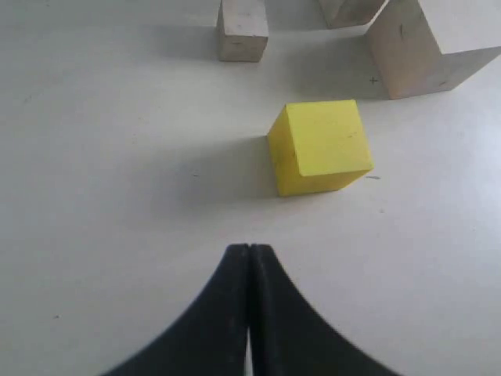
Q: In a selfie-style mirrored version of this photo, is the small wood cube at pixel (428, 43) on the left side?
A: yes
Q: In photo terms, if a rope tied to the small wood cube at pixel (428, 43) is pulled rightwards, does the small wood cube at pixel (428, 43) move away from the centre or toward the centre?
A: away from the centre
